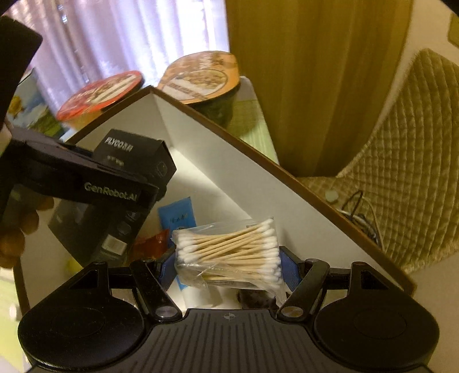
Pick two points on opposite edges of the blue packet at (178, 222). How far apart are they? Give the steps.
True span ≈ 4.3 cm
Edges: (162, 228), (194, 217)
Span in the image = sqrt((194 - 162)^2 + (228 - 217)^2) = 34 px
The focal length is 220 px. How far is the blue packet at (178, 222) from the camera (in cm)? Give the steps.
Distance from the camera = focal length * true span / span in the image = 220 * 4.3 / 34 = 27.8 cm
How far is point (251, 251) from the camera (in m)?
0.132
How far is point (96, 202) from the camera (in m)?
0.106
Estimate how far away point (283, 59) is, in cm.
41.5
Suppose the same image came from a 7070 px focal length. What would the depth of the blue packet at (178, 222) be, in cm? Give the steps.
Distance from the camera = focal length * true span / span in the image = 7070 * 4.3 / 34 = 894.1 cm
